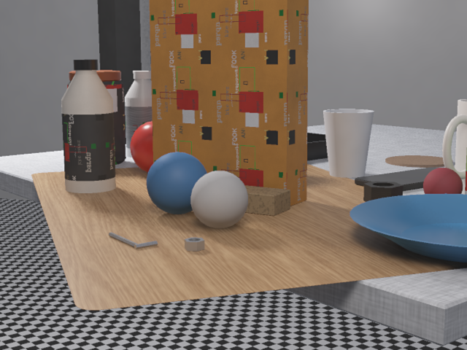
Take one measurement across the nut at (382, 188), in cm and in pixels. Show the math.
True size ≈ 4.4 cm
Edge pixels: (363, 192), (402, 185)
Size in the image = √((402 − 363)² + (192 − 185)²) = 40 px
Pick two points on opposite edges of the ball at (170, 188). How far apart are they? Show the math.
True size ≈ 6.4 cm
Edge pixels: (162, 210), (185, 153)
Size in the image = √((185 − 162)² + (210 − 153)²) = 61 px
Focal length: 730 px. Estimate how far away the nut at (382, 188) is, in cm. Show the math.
Depth = focal length × true size / size in the image = 730 × 4.4 / 40 = 80.3 cm
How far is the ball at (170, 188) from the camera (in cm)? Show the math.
Depth = focal length × true size / size in the image = 730 × 6.4 / 61 = 76.6 cm
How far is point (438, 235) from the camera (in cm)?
67.4
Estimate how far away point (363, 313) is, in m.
0.56
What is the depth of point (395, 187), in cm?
82.5
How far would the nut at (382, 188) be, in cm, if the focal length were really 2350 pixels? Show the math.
Depth = focal length × true size / size in the image = 2350 × 4.4 / 40 = 258.5 cm
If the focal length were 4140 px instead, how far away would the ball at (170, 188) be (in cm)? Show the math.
Depth = focal length × true size / size in the image = 4140 × 6.4 / 61 = 434.4 cm
